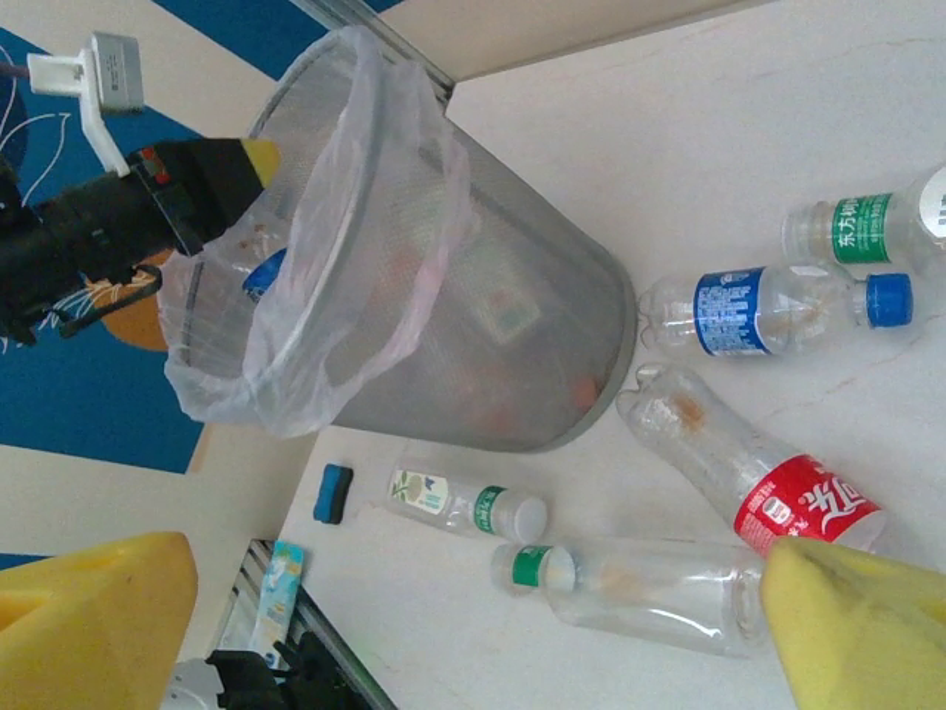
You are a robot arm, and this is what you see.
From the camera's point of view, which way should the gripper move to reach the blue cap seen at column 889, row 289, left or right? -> Right
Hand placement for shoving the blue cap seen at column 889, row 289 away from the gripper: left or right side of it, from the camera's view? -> Left
